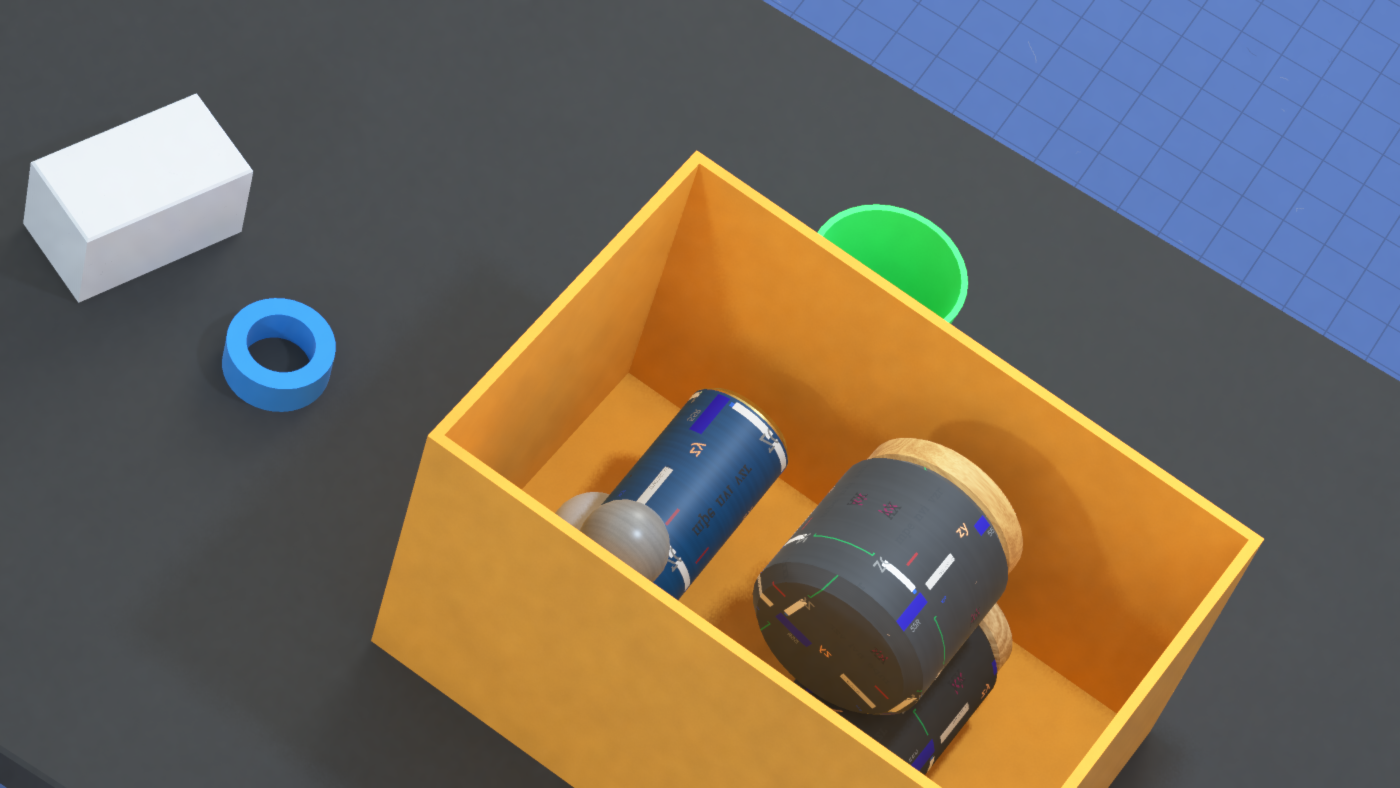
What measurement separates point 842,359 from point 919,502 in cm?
11.4

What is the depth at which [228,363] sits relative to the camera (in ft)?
6.443

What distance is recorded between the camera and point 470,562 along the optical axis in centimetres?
182.0

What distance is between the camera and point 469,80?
2.098 m

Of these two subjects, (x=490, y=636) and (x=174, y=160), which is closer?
(x=490, y=636)

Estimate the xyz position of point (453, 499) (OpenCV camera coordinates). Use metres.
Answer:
(-0.103, 0.044, 1.795)

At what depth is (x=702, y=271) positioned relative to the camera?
193.2cm

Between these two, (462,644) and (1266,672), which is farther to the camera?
(1266,672)

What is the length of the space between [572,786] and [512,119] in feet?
1.201

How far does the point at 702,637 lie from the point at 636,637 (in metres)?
0.040

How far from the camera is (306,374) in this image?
196.1cm

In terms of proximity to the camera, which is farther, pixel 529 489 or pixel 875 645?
pixel 529 489

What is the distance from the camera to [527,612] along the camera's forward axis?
182.0cm

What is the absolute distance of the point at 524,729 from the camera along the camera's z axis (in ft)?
6.185

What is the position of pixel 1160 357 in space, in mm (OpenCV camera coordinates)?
(224, -18, 2090)

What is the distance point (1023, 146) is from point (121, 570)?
120.0cm

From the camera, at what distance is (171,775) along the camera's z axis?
6.090 feet
